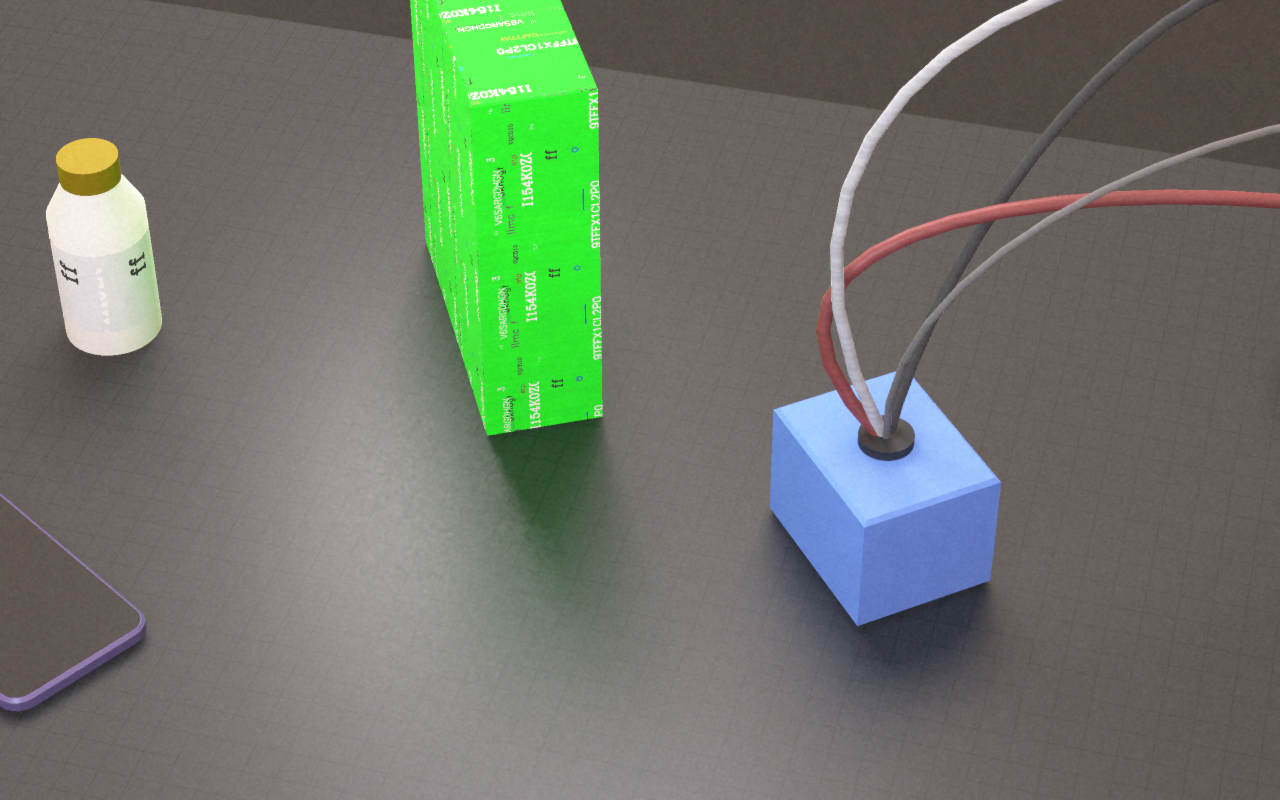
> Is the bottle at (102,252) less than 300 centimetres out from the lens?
yep
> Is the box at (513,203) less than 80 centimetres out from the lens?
nope
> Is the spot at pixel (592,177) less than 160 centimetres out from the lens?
yep
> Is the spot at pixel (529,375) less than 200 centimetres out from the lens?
yep
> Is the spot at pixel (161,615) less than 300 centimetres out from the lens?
yep
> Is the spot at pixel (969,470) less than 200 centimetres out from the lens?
yep
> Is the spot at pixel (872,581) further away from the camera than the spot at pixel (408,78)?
nope
